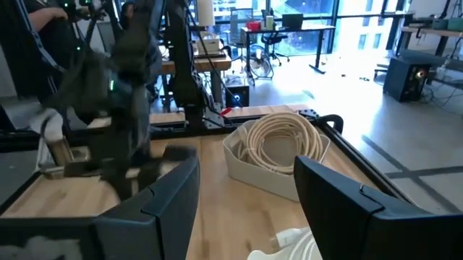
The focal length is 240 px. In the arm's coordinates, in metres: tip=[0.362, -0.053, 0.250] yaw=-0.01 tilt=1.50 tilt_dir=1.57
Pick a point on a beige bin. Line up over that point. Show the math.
Beige bin: at (273, 181)
Going straight down, the gripper lands: below the picture
Offset right in the picture ≈ 0.054 m
Offset up in the picture ≈ 0.267 m
Picture right, in the arm's axes = (cos(yaw), sin(yaw)) = (cos(-0.01), sin(-0.01)) = (1.000, -0.010)
Picture up, in the arm's axes = (-sin(yaw), cos(yaw)) = (0.010, 1.000)
Move = offset right * picture right + offset up * picture up = 0.054 * (1.000, -0.010) + 0.267 * (0.010, 1.000) = (0.057, 0.266) m
Goal = tip + move = (0.362, -0.053) + (0.057, 0.266) = (0.419, 0.213) m
Distance to move = sqrt(0.057^2 + 0.266^2) = 0.272 m
Lined up before the move (within 0.02 m)? 0.272 >= 0.02, so no
